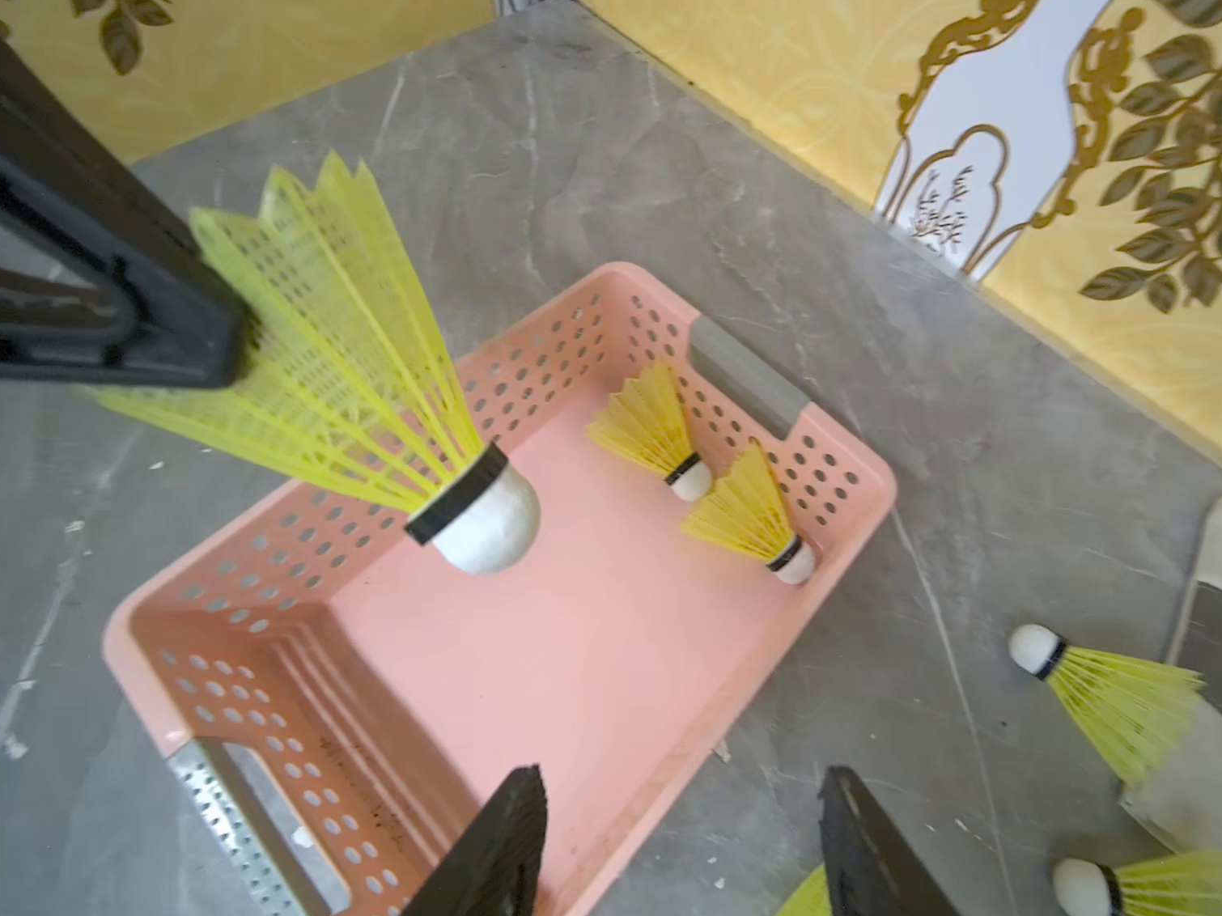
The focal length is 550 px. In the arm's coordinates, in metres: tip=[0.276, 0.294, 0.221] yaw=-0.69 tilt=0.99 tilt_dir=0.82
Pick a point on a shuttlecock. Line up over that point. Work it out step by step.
Shuttlecock: pixel (738, 518)
Where the gripper would land: (644, 812)
Gap right in the picture ≈ 0.053 m
Gap up in the picture ≈ 0.143 m
Picture right, in the arm's axes = (cos(yaw), sin(yaw)) = (cos(-0.69), sin(-0.69)) = (0.771, -0.637)
Picture up, in the arm's axes = (-sin(yaw), cos(yaw)) = (0.637, 0.771)
Move = gap right · picture right + gap up · picture up = 0.053 · (0.771, -0.637) + 0.143 · (0.637, 0.771) = (0.132, 0.076) m
New position = tip + move = (0.276, 0.294) + (0.132, 0.076) = (0.408, 0.370) m
Length of the move = √(0.132² + 0.076²) = 0.152 m
Already lined up (within 0.02 m)? 0.152 ≥ 0.02, so no
